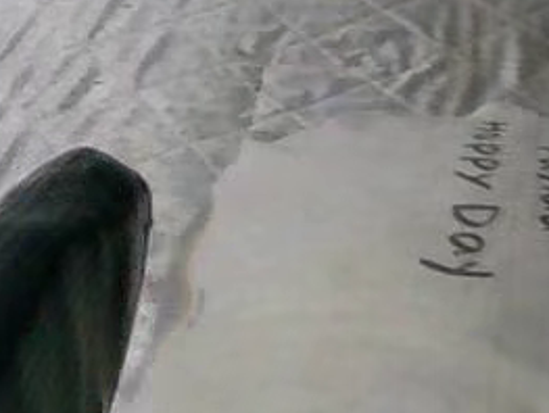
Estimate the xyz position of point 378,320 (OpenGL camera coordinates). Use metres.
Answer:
(0.045, -0.048, -0.365)

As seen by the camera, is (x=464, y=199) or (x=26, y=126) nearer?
(x=464, y=199)

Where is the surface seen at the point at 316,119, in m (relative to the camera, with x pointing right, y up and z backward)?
(0.038, 0.077, -0.749)

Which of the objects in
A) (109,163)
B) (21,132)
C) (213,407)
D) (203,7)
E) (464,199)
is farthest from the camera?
(203,7)

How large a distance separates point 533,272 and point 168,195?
350 mm

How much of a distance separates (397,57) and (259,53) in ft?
0.441

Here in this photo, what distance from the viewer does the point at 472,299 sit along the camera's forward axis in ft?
1.237

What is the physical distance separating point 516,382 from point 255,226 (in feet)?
0.475

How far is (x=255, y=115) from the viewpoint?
75.4cm

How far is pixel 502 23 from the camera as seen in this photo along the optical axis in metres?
0.863

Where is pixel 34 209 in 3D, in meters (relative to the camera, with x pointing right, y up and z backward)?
(-0.022, 0.000, -0.083)

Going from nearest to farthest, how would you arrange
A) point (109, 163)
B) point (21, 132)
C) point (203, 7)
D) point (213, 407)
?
point (109, 163) → point (213, 407) → point (21, 132) → point (203, 7)

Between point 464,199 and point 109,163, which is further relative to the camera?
point 464,199

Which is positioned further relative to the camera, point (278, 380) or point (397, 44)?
point (397, 44)

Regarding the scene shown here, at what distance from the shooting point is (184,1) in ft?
2.950

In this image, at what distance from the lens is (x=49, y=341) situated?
74 millimetres

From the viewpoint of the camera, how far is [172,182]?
68.8 centimetres

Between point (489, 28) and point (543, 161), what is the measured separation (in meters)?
0.437

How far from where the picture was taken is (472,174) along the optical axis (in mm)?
451

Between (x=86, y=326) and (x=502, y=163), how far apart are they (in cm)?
40.4

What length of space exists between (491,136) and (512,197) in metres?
0.064

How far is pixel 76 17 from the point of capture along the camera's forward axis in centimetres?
87.3

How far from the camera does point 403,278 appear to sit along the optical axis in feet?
1.258
